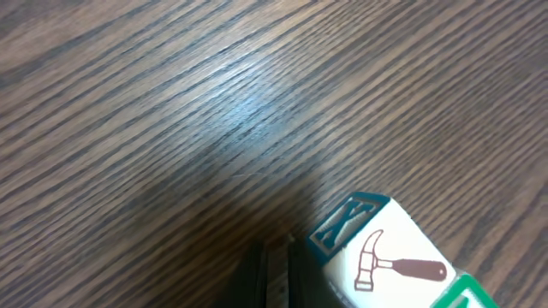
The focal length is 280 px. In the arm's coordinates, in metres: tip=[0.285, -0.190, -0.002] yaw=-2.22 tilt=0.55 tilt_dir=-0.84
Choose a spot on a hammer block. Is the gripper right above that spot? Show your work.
Hammer block: at (382, 256)
Spot straight below the gripper: (269, 247)
Error right in the picture: about 0.028 m
Error up in the picture: about 0.004 m
Picture right, in the arm's axes = (cos(yaw), sin(yaw)) = (cos(-2.22), sin(-2.22)) = (-0.605, -0.797)
Picture up, in the arm's axes = (-sin(yaw), cos(yaw)) = (0.797, -0.605)
Move = error right * picture right + error up * picture up = 0.028 * (-0.605, -0.797) + 0.004 * (0.797, -0.605) = (-0.014, -0.025) m
New position = tip + move = (0.285, -0.190) + (-0.014, -0.025) = (0.271, -0.215) m
Length of the move = sqrt((-0.014)^2 + (-0.025)^2) = 0.029 m
Lined up (within 0.02 m)? 0.029 >= 0.02, so no
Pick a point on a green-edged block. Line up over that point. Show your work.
Green-edged block: at (470, 294)
Spot straight below the gripper: (269, 247)
Error right in the picture: about 0.054 m
Error up in the picture: about -0.007 m
Picture right, in the arm's axes = (cos(yaw), sin(yaw)) = (cos(-2.22), sin(-2.22)) = (-0.605, -0.797)
Picture up, in the arm's axes = (-sin(yaw), cos(yaw)) = (0.797, -0.605)
Move = error right * picture right + error up * picture up = 0.054 * (-0.605, -0.797) + (-0.007) * (0.797, -0.605) = (-0.038, -0.039) m
New position = tip + move = (0.285, -0.190) + (-0.038, -0.039) = (0.247, -0.229) m
Length of the move = sqrt((-0.038)^2 + (-0.039)^2) = 0.054 m
Lined up already (within 0.02 m)? 0.054 >= 0.02, so no
